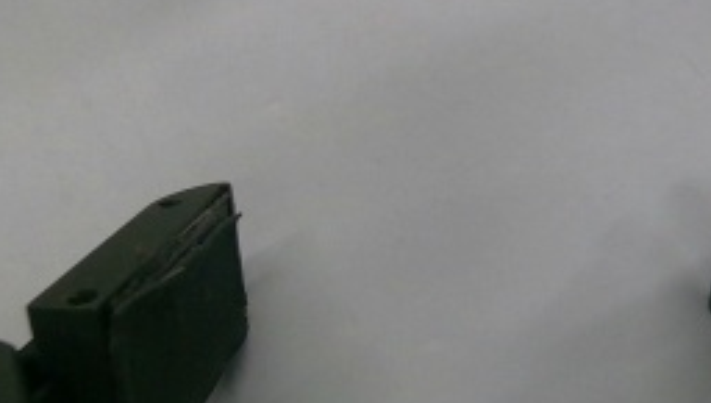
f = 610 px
Query: Along the viewing direction, how far away is pixel (118, 34) in centimeters? No need to be exact.
Result: 15 cm
Query: Along the viewing direction, how far away is pixel (198, 382) in centimeters? No need to be exact.
Result: 8 cm
Query: Along the viewing direction, how far away is pixel (504, 334) in centimeters? No need to be exact.
Result: 10 cm
Query: Along the viewing direction, how far away is pixel (609, 29) in centimeters? No need to be exact.
Result: 13 cm
Query: Along the viewing direction, how far away is pixel (276, 9) in centimeters? No need to be exact.
Result: 14 cm
Query: Along the viewing direction, how far away is pixel (245, 315) in centimeters? No need to be exact.
Result: 11 cm
Query: please estimate depth for pixel (1, 351)
I need it in centimeters. No need to be exact.
Result: 7 cm
Query: Work out how far pixel (504, 334) is from pixel (245, 315). I need it in centimeters. No need to be exact.
Result: 5 cm
